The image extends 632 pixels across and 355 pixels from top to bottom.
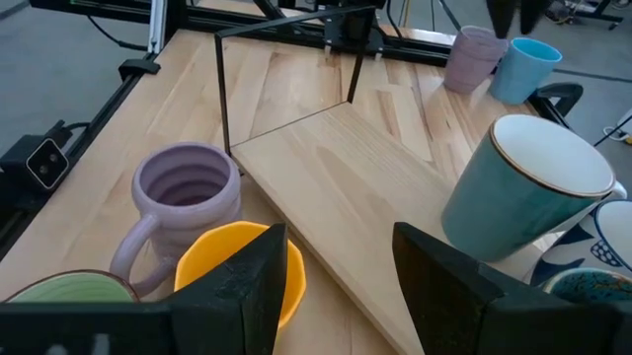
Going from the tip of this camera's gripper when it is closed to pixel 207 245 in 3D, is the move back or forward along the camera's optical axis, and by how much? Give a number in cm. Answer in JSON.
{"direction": "forward", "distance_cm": 13.3}

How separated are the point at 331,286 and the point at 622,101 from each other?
3598mm

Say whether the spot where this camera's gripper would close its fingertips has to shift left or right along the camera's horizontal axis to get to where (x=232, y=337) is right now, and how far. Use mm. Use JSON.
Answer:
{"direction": "left", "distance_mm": 24}

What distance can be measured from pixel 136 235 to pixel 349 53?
0.58 metres

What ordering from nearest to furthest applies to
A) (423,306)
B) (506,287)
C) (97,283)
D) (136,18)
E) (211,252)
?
(506,287)
(423,306)
(97,283)
(211,252)
(136,18)

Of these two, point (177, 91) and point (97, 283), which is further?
point (177, 91)

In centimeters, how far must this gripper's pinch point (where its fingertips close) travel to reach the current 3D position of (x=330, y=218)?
22.5

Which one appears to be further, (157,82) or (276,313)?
(157,82)

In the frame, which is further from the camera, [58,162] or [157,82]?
[157,82]

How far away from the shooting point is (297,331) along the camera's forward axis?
29.2 cm

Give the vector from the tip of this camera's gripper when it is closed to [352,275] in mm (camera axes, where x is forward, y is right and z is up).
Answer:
(184, 24, -70)

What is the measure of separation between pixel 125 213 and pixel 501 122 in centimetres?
38.8

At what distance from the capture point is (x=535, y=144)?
27.1 centimetres

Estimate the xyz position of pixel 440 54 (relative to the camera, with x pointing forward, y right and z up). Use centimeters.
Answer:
(70.9, 28.2, 27.9)

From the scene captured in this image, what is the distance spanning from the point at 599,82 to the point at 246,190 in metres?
3.79

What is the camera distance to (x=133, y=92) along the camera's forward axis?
49.7 centimetres

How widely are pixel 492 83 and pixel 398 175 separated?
16.53 inches

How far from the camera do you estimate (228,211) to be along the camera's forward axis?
0.869 ft

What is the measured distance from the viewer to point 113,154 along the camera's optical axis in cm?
40.5

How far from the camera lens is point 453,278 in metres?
0.07

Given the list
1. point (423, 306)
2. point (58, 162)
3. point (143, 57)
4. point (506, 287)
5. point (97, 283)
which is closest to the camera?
point (506, 287)

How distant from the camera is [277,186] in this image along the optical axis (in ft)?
1.15

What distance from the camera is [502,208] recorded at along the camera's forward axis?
10.56 inches

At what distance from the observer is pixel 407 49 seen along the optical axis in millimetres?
701

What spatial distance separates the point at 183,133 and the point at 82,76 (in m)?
1.93

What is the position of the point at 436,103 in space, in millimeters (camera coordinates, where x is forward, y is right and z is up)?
(598, 230, 143)

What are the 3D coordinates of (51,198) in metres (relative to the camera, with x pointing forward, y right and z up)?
(0.348, -0.290, -0.022)
